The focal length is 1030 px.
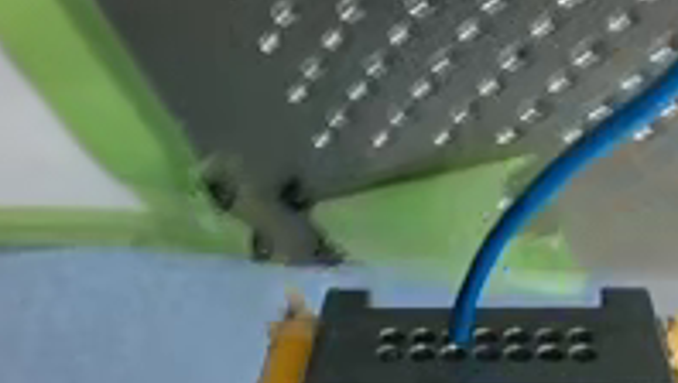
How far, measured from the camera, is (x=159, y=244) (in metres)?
0.422

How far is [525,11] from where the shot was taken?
0.870 feet

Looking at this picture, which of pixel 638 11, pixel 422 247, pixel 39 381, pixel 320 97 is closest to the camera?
pixel 638 11

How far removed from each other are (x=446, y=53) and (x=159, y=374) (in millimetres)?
255

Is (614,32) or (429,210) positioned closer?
(614,32)

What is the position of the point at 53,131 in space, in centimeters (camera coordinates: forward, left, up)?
(37.4, 9.8, 2.1)

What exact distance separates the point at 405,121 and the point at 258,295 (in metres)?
0.150

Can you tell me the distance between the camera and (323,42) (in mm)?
297

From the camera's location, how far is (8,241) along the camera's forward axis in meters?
0.450

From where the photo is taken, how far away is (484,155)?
31.3 cm

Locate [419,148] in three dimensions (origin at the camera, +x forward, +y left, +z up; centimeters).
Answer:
(31.9, -2.5, 1.3)

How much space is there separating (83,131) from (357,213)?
98mm

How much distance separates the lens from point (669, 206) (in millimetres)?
307

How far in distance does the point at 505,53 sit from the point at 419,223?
81 millimetres

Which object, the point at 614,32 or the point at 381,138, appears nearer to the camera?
the point at 614,32

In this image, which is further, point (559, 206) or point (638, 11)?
point (559, 206)

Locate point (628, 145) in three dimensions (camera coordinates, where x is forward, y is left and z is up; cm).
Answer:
(29.2, -8.4, 1.4)

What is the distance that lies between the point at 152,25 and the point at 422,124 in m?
0.084

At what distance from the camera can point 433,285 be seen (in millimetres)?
391

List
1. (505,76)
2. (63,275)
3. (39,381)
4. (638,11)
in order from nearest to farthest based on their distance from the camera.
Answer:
(638,11)
(505,76)
(63,275)
(39,381)

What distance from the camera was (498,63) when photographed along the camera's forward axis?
11.08 inches

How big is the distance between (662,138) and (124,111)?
17.3cm

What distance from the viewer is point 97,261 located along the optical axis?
17.54 inches
